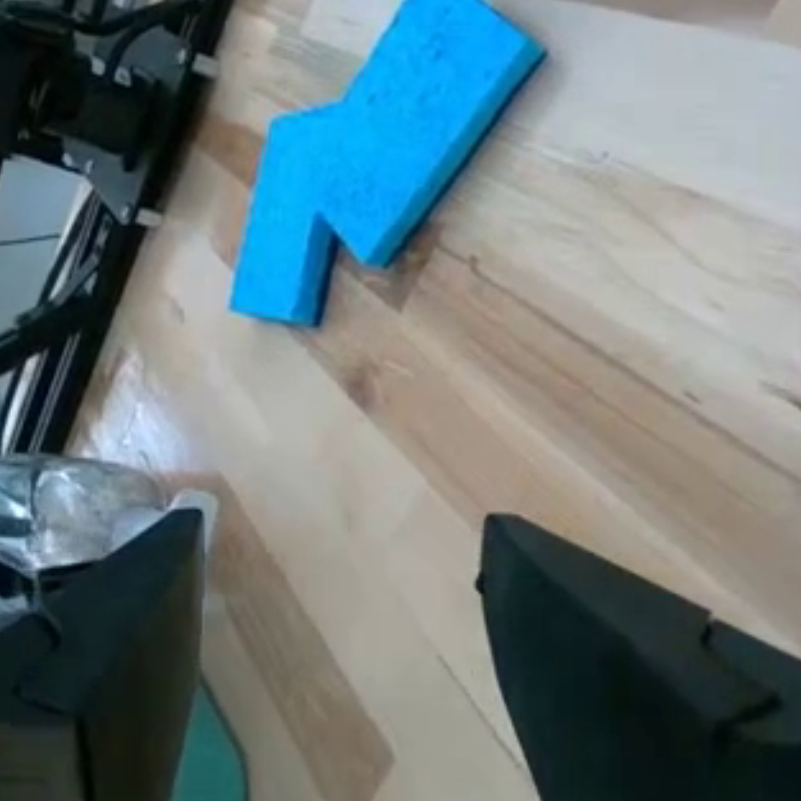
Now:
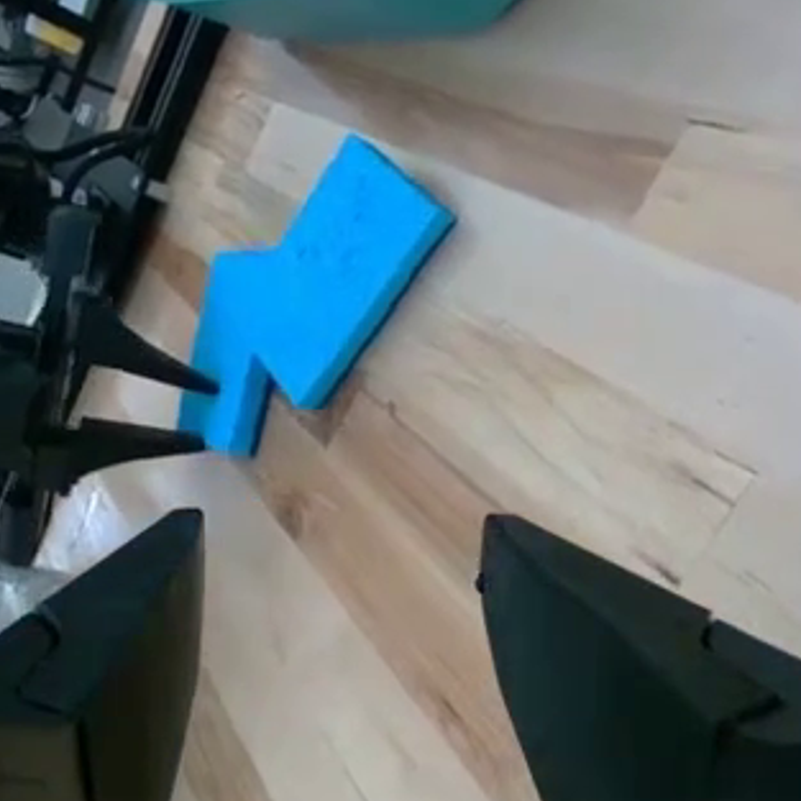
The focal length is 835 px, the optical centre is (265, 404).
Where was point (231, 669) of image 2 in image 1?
[297, 548]
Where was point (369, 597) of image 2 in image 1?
[451, 462]
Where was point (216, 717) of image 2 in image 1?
[281, 601]
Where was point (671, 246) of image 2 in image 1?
out of view
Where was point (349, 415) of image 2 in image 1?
[424, 275]
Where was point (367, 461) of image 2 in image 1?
[446, 322]
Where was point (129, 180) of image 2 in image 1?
[174, 54]
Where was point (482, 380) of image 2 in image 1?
[580, 220]
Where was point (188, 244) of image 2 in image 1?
[238, 119]
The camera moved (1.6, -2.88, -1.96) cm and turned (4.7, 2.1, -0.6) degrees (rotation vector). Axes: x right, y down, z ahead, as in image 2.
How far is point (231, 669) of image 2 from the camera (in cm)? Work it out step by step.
Match in image 1: (297, 548)
Lens distortion: small
Corrected for the turn = (297, 548) rotated by (-4.7, -2.1, 0.6) degrees = (265, 620)
Shift in y = 620 - 669 = -49 px
Pixels from centre = 620 - 404 = 216 px
Depth = (focal length * move down - pixels from centre * move ahead) / shift = (835 * (-2.88) - 216 * (-1.96)) / (-49) = (-2404.8 - (-423.36)) / (-49) = -1981.44 / (-49) = 40.4 cm
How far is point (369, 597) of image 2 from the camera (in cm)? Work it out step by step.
Match in image 1: (451, 462)
Lens distortion: small
Corrected for the turn = (451, 462) rotated by (-4.7, -2.1, 0.6) degrees = (420, 532)
Shift in y = 532 - 597 = -65 px
Pixels from centre = 532 - 404 = 128 px
Depth = (focal length * move down - pixels from centre * move ahead) / shift = (835 * (-2.88) - 128 * (-1.96)) / (-65) = (-2404.8 - (-250.88)) / (-65) = -2153.92 / (-65) = 33.1 cm
